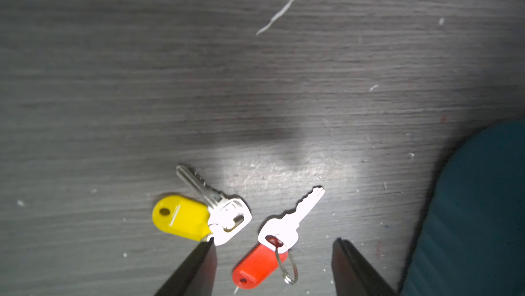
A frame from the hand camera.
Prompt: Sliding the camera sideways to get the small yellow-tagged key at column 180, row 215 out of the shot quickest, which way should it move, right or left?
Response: Right

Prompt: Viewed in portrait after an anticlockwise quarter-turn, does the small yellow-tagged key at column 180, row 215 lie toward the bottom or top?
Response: Bottom

